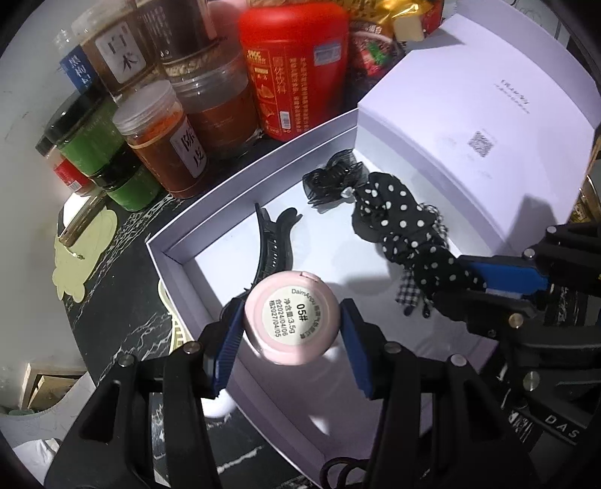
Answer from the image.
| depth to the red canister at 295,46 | 12.7 cm |
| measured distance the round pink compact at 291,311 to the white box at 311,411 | 11.5 cm |
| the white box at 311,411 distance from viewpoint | 15.1 cm |
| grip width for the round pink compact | 4.5 cm |
